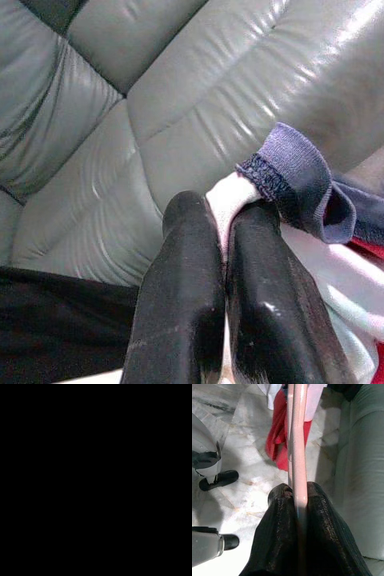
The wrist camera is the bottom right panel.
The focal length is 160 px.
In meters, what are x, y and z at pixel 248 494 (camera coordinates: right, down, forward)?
(-0.190, 0.074, 0.783)

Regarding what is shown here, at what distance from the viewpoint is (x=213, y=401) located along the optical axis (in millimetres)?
913

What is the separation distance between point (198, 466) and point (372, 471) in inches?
21.48

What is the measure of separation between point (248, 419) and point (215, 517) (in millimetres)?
563

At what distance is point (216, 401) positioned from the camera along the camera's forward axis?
917 mm

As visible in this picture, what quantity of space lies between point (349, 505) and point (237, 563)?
1.708 ft

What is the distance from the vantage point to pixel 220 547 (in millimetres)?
430

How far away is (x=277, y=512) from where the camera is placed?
2.59 inches

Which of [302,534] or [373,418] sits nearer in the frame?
[302,534]

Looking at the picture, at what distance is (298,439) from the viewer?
0.081 metres

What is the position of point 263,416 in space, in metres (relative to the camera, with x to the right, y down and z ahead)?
(-0.143, -0.375, 0.945)

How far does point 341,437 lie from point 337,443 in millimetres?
113

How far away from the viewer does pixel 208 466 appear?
48.5 centimetres

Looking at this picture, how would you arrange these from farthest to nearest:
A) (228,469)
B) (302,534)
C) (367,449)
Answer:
1. (228,469)
2. (367,449)
3. (302,534)

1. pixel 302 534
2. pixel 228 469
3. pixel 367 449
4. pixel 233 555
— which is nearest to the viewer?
pixel 302 534

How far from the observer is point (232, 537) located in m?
0.702

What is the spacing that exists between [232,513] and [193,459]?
1.206ft

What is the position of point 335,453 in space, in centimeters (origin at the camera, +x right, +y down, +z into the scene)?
(29.0, -16.3, 97.9)

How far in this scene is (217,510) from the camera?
73.0cm

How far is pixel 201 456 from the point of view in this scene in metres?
0.442

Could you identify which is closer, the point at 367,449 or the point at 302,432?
the point at 302,432

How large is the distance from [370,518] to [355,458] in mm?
231

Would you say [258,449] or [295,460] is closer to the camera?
[295,460]
